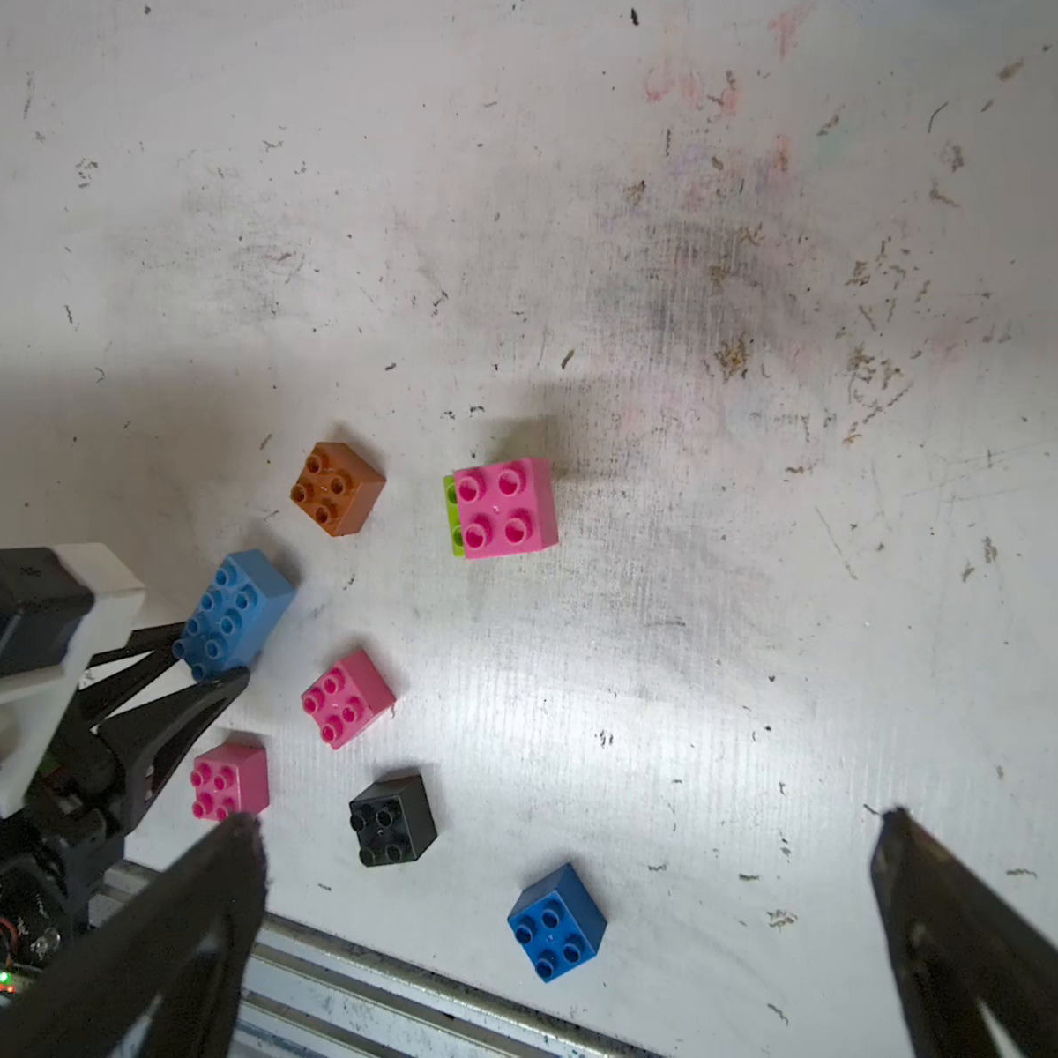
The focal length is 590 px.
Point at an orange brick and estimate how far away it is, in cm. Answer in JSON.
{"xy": [338, 487], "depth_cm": 28.5}
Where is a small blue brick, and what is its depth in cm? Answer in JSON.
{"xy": [555, 920], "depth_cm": 26.7}
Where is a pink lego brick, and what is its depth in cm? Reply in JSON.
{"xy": [509, 519], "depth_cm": 21.4}
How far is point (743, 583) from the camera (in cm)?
25.0
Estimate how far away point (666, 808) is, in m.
0.266
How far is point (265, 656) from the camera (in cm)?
32.6
